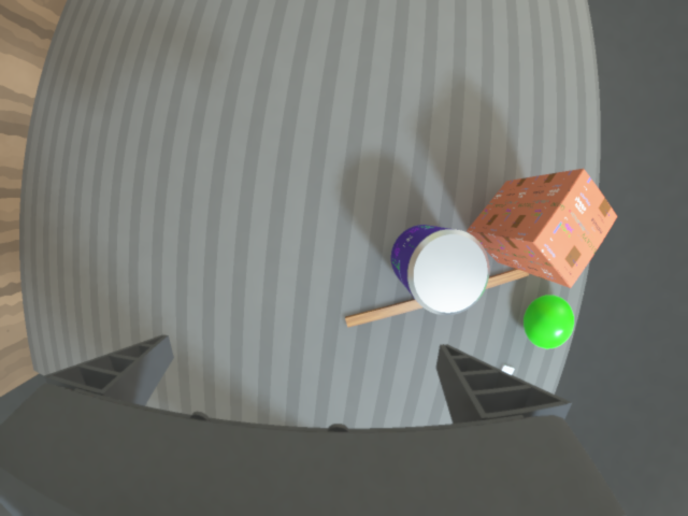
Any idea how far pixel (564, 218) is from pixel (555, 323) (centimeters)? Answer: 16 cm.
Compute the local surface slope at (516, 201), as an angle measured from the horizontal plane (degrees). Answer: 90 degrees.
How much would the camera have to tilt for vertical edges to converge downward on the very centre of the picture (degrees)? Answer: 8 degrees.
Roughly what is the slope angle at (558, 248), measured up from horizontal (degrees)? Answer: 0 degrees.
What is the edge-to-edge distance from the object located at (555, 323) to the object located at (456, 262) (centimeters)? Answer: 11 cm.
